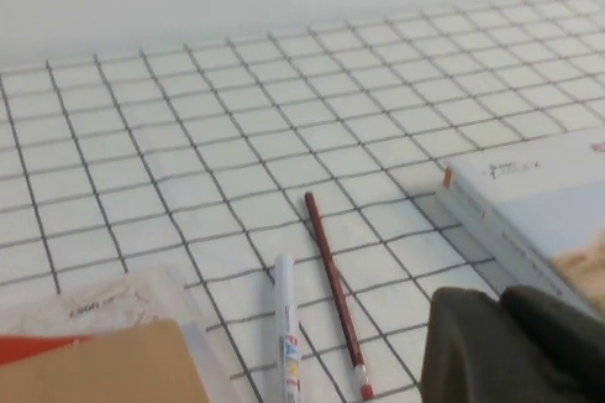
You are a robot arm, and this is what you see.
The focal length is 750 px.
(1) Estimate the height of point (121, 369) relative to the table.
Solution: Its height is 3.6 centimetres.
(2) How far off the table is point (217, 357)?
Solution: It's 0.0 centimetres up.
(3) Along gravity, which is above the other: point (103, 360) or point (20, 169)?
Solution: Point (103, 360) is higher.
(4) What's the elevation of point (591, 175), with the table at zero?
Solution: Its height is 3.5 centimetres.
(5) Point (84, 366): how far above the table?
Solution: It's 3.5 centimetres up.
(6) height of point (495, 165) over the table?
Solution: Its height is 3.6 centimetres.
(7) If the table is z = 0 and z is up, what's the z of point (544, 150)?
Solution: It's 3.6 centimetres up.
